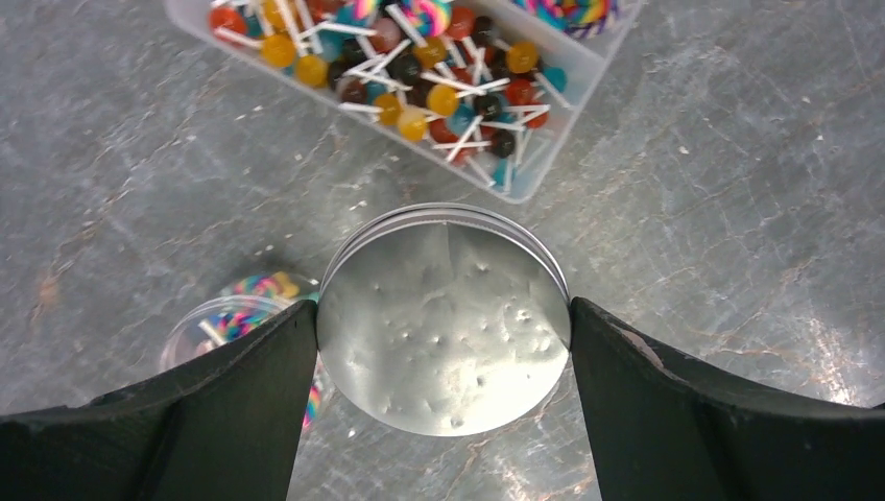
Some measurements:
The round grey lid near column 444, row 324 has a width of 77 mm.
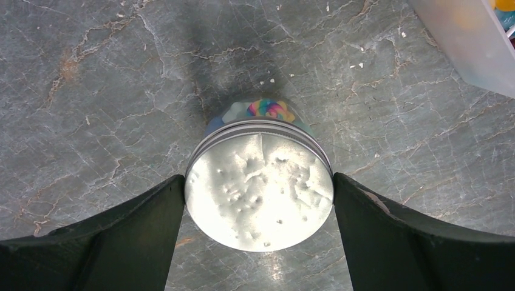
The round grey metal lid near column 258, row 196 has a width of 77 mm.
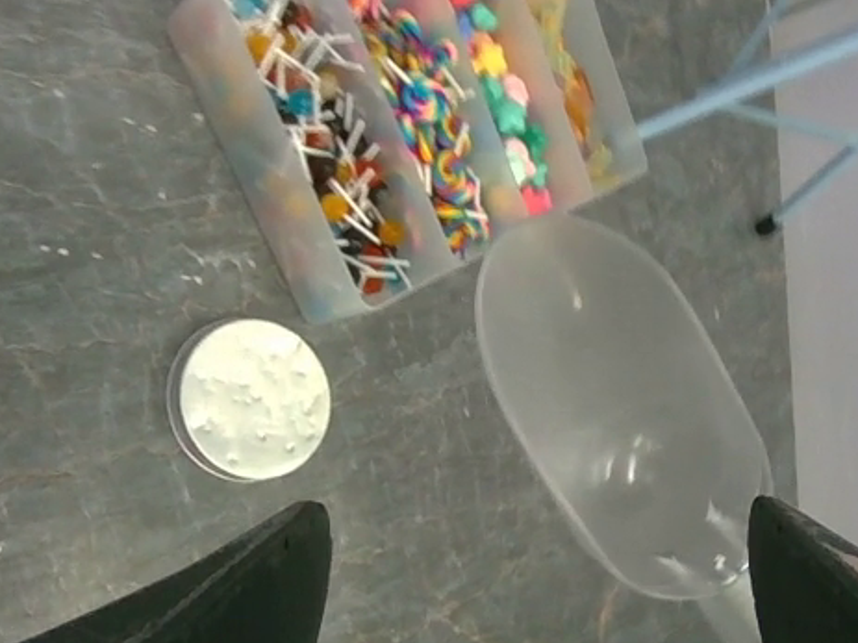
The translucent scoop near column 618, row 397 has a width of 54 mm.
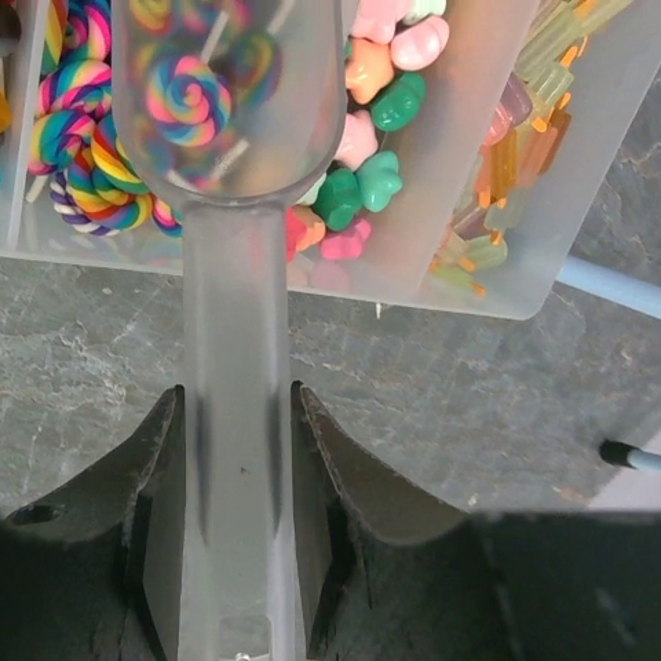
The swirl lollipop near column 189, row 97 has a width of 17 mm.
